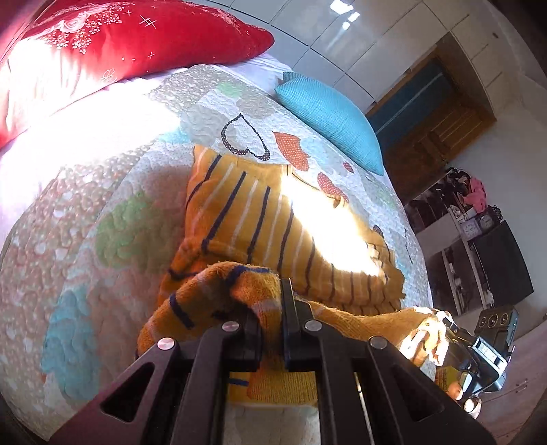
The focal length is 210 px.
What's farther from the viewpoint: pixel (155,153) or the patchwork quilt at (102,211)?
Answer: pixel (155,153)
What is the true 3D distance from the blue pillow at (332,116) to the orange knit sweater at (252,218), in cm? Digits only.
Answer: 46.5
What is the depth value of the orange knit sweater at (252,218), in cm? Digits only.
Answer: 23.5
